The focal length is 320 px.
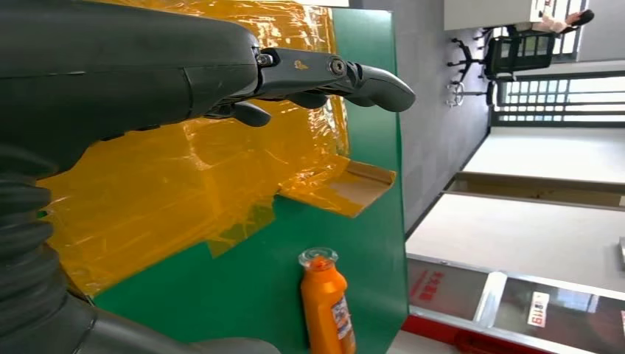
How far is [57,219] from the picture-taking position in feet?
0.796

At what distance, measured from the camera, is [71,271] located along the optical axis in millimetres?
252

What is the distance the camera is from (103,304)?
27.4 cm
